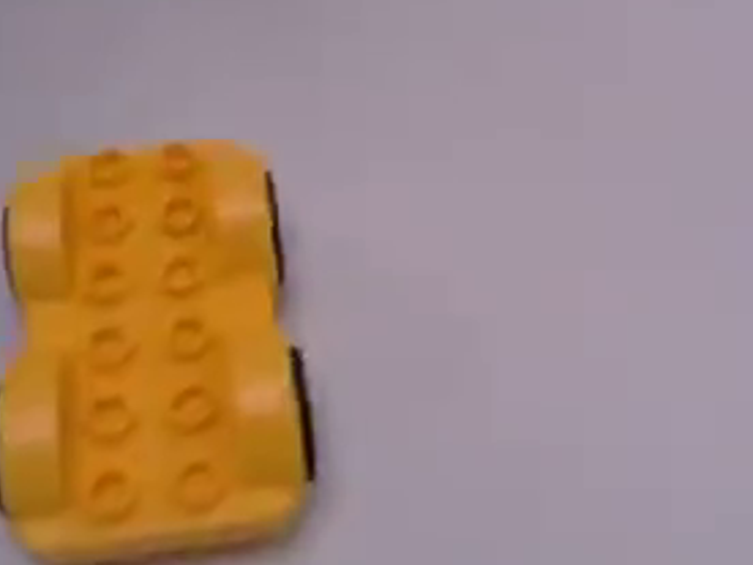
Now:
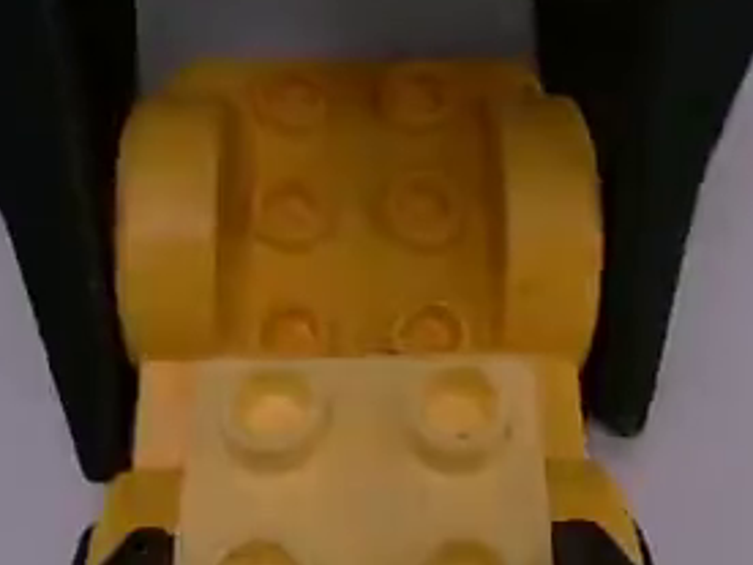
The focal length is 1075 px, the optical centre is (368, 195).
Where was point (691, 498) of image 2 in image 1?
[353, 380]
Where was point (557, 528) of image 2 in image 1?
on the gripper
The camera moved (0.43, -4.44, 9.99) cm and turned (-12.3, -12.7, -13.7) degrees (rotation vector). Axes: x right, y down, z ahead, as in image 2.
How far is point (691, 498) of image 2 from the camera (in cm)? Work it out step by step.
Same point in image 1: (353, 380)
Lens distortion: small
Corrected for the turn = (353, 380) rotated by (12.3, 12.7, 13.7) degrees = (575, 170)
Parallax in y = 170 − 498 = -328 px
Pixels from centre = 170 − 195 = -25 px
Depth = (focal length × move down − pixels from centre × move ahead) ÷ parallax = (1075 × (-4.44) − (-25) × 9.99) ÷ (-328) = (-4773 − (-249.75)) ÷ (-328) = -4523.25 ÷ (-328) = 13.8 cm
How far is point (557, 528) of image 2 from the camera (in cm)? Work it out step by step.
Same point in image 1: it moves with the camera, so can't triangulate
Estimated depth ≈ 9.2 cm
